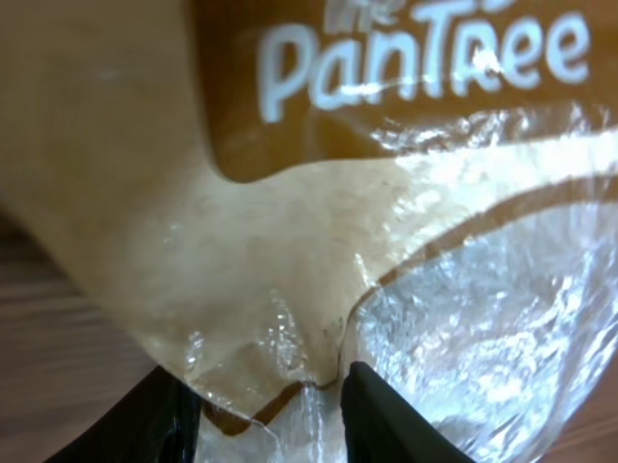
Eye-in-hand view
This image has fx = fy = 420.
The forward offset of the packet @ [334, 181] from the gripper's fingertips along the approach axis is 2.6 cm.
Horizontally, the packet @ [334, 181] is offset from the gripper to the right.
